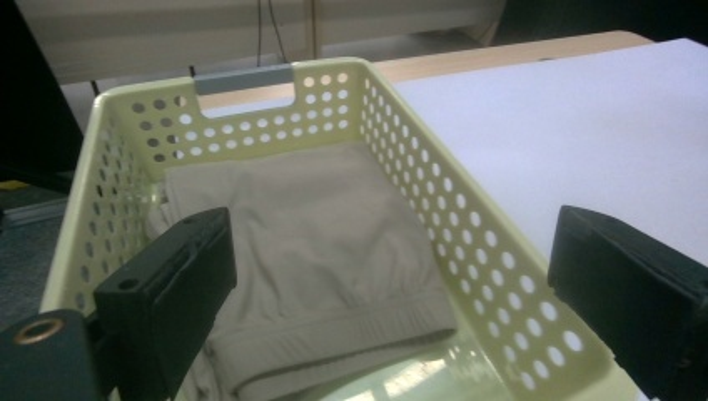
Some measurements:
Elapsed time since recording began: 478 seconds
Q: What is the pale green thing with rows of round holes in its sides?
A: It is a plastic basket.
Q: Let me know the depth of pixel column 610, row 375. Reply in plain English.
A: From the viewpoint of this photo, pixel column 610, row 375 is 13 cm away.
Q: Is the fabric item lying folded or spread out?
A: Folded
Q: Tell me the distance from the camera to the spot located at column 318, row 243. Reply in plain English.
A: From the lens, the spot located at column 318, row 243 is about 24 cm away.
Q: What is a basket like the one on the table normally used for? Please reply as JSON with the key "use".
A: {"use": "holding and carrying items such as clothes or laundry"}
Q: how far is pixel column 445, row 186 from the spot located at column 318, row 243 in real life
Reply in plain English.
A: Taking depth into account, the spot located at column 318, row 243 and pixel column 445, row 186 are 9 cm apart.
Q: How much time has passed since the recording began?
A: 478 seconds have passed since the recording began.
